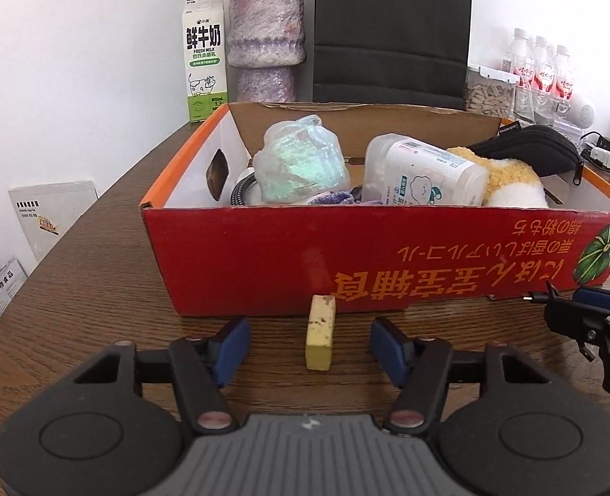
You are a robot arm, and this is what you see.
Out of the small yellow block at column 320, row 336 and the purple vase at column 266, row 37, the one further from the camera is the purple vase.
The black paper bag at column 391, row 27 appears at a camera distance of 42 centimeters.
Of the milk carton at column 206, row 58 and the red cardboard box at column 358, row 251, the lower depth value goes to the red cardboard box.
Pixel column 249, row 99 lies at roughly 51 centimeters from the camera.
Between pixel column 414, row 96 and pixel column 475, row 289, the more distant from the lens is pixel column 414, row 96.
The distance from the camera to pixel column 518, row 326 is 17 centimeters.
